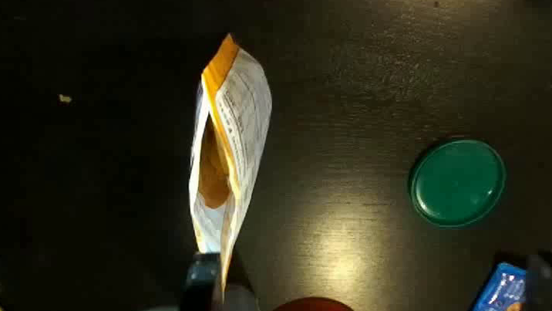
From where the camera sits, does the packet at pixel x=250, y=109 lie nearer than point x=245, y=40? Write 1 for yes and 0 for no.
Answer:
1
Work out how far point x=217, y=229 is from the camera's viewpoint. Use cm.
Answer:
Depth: 31.9 centimetres.
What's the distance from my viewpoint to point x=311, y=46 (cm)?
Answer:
47.2 centimetres, roughly.
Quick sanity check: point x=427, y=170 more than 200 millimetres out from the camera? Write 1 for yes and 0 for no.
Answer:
1
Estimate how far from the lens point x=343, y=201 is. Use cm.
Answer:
Estimated at 52.7 centimetres.
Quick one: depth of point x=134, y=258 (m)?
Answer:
It's roughly 0.531 metres from the lens.
